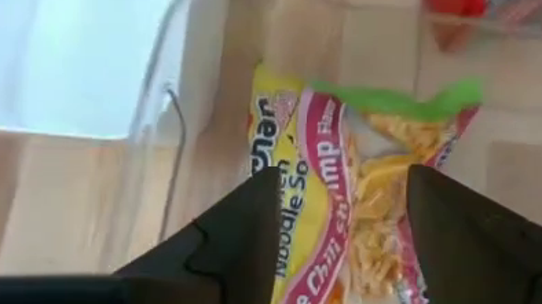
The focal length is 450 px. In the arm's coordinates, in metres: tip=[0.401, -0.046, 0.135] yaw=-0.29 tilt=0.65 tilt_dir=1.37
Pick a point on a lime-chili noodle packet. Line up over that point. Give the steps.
Lime-chili noodle packet: pixel (351, 222)
Spot straight below the gripper: (348, 212)
Offset right in the picture ≈ 0.001 m
Offset up in the picture ≈ -0.004 m
Picture right, in the arm's axes = (cos(yaw), sin(yaw)) = (cos(-0.29), sin(-0.29)) = (0.958, -0.286)
Picture up, in the arm's axes = (-sin(yaw), cos(yaw)) = (0.286, 0.958)
Move = offset right · picture right + offset up · picture up = 0.001 · (0.958, -0.286) + (-0.004) · (0.286, 0.958) = (0.000, -0.004) m
New position = tip + move = (0.401, -0.046) + (0.000, -0.004) = (0.401, -0.050) m
Length of the move = √(0.000² + (-0.004)²) = 0.004 m
Lined up before moving (within 0.02 m)? 0.004 < 0.02, so yes
